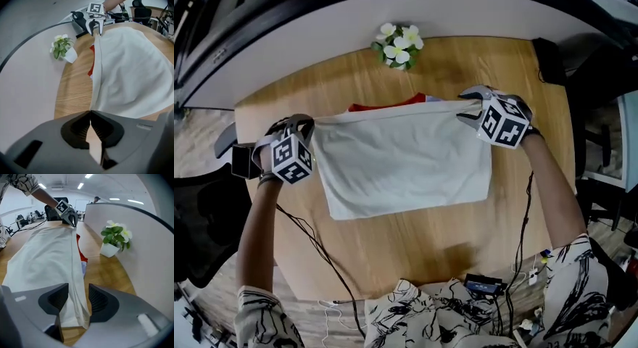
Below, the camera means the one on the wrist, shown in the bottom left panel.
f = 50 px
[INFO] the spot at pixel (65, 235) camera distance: 25.3 cm
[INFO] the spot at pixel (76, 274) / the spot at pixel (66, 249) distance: 10.8 cm
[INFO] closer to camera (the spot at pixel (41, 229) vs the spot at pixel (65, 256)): The spot at pixel (65, 256)
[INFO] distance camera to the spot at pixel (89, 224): 48.1 cm
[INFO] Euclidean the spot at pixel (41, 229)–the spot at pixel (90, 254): 38.8 cm
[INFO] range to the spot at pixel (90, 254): 22.2 cm
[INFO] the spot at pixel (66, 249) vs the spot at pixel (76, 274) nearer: The spot at pixel (76, 274)
